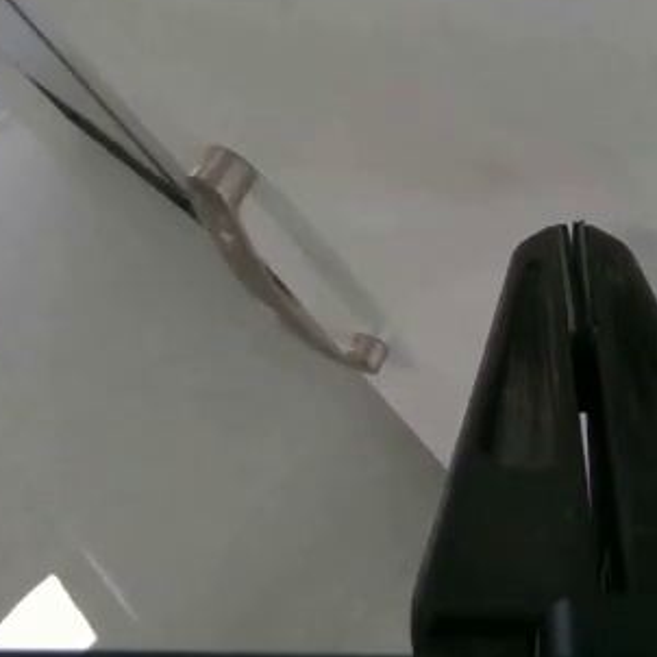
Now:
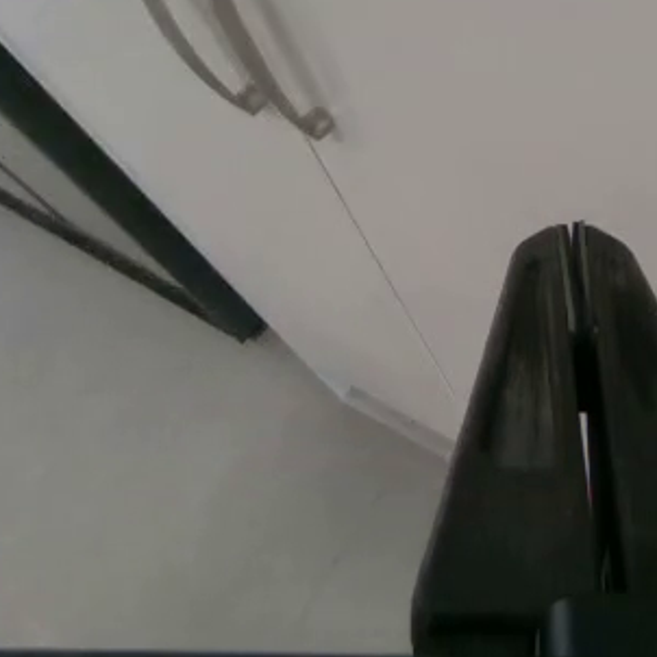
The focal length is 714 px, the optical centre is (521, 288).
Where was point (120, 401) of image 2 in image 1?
[209, 369]
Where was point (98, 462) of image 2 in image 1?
[182, 428]
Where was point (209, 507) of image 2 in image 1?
[284, 493]
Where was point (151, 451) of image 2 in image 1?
[233, 425]
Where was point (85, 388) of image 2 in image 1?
[178, 351]
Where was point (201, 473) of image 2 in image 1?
[279, 455]
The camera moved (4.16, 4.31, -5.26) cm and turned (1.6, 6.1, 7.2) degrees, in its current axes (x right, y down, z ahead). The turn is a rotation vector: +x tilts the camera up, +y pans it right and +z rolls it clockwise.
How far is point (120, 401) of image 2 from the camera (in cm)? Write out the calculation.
Match in image 1: (209, 369)
Lens distortion: small
Without the rotation = (209, 369) rotated by (-1.6, -6.1, -7.2) degrees = (127, 440)
Parallax in y = 440 - 401 = 39 px
Pixels from centre = 440 - 288 = 152 px
Depth = (focal length * move down - pixels from centre * move ahead) / parallax = (714 * 4.31 - 152 * (-5.26)) / 39 = (3077.34 - (-799.52)) / 39 = 3876.86 / 39 = 99.4 cm
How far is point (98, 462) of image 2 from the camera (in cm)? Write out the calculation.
Match in image 1: (182, 428)
Lens distortion: small
Without the rotation = (182, 428) rotated by (-1.6, -6.1, -7.2) degrees = (104, 507)
Parallax in y = 507 - 462 = 45 px
Pixels from centre = 507 - 288 = 219 px
Depth = (focal length * move down - pixels from centre * move ahead) / parallax = (714 * 4.31 - 219 * (-5.26)) / 45 = (3077.34 - (-1151.94)) / 45 = 4229.28 / 45 = 94.0 cm
